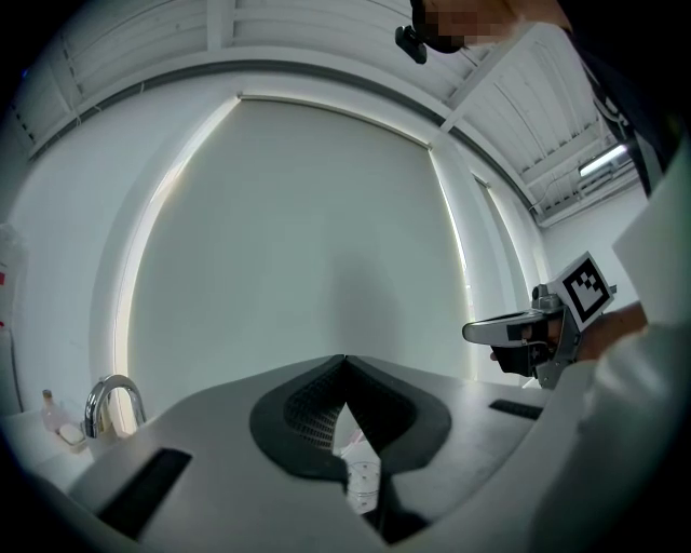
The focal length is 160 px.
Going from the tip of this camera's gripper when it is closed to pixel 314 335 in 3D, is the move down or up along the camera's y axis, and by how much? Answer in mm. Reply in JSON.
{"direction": "down", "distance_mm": 145}

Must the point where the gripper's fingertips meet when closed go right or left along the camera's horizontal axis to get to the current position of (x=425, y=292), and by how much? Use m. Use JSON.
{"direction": "right", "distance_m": 0.379}

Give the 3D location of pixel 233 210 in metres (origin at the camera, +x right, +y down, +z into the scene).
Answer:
(-0.428, -0.253, 0.526)

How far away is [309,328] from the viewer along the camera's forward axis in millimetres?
521

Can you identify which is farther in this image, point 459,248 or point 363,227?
point 459,248

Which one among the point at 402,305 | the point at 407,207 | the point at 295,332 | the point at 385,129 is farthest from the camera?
the point at 385,129

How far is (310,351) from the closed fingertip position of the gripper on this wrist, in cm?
45.6

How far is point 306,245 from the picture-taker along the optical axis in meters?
0.591

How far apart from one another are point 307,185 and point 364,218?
0.300m

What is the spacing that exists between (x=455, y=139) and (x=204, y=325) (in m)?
2.305

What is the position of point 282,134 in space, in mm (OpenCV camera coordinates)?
(-352, -787, 700)

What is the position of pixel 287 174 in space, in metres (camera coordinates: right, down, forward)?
(-0.263, -0.461, 0.645)

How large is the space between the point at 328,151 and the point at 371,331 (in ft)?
3.060

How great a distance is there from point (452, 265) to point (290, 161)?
104.8 centimetres

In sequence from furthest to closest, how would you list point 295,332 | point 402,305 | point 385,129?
1. point 385,129
2. point 402,305
3. point 295,332

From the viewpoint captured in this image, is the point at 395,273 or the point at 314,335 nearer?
the point at 314,335

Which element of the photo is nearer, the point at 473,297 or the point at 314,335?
the point at 314,335

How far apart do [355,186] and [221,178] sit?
0.620 metres

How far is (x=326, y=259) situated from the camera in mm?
604

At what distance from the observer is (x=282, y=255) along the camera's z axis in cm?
55.1

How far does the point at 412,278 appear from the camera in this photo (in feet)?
2.400

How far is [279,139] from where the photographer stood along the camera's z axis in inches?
26.90

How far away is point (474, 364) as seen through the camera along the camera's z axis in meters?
0.777

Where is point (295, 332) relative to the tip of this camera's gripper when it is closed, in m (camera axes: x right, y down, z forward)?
(-0.173, 0.129, 0.392)

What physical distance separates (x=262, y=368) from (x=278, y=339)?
0.346ft

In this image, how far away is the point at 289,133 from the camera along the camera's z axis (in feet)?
2.363

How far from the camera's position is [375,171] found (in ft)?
2.780
